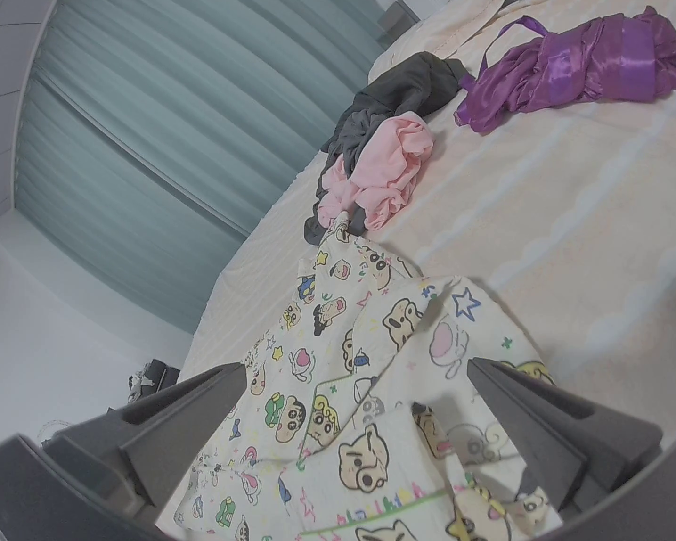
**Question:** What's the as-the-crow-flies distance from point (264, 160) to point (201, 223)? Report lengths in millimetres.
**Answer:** 688

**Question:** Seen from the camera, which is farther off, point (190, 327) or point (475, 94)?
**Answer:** point (190, 327)

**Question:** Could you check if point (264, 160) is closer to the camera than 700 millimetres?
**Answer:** nope

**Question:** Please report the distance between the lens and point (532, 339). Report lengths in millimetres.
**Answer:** 126

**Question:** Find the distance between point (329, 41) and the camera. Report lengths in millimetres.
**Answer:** 1082

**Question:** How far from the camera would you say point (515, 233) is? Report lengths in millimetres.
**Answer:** 169

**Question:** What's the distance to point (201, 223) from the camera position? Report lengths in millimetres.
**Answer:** 1682

